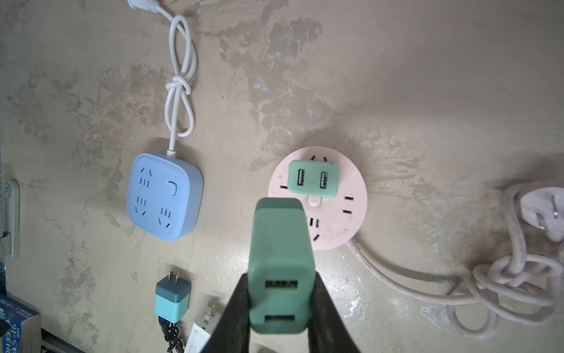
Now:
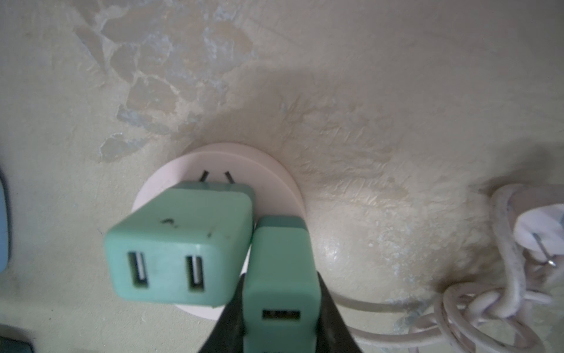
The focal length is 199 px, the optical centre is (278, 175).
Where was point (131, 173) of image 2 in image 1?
[262, 176]
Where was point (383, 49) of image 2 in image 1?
[405, 104]
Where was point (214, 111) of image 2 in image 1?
[309, 142]
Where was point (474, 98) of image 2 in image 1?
[473, 125]
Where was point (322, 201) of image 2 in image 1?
[374, 194]
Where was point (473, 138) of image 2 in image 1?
[479, 150]
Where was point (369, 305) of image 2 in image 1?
[417, 278]
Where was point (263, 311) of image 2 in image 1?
moved
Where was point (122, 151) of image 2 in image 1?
[260, 165]
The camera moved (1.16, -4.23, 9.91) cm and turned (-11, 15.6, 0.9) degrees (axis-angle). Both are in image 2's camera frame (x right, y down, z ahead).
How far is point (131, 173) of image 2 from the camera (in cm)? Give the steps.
Same point in image 1: (262, 176)
Lens distortion: small
Without the rotation = (262, 176) rotated by (11, -15.6, -0.9) degrees = (203, 137)
Shift in x = 203 - 131 = 72 px
Pixels from centre = 203 - 278 = -75 px
Depth = (focal length * move right - pixels from centre * move ahead) / shift = (199 * 1.16 - (-75) * 9.91) / 72 = (230.84 - (-743.25)) / 72 = 974.09 / 72 = 13.5 cm
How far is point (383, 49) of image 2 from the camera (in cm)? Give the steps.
Same point in image 1: (405, 104)
Lens distortion: small, but non-square pixels can throw off triangulation
Estimated depth ≈ 11.0 cm
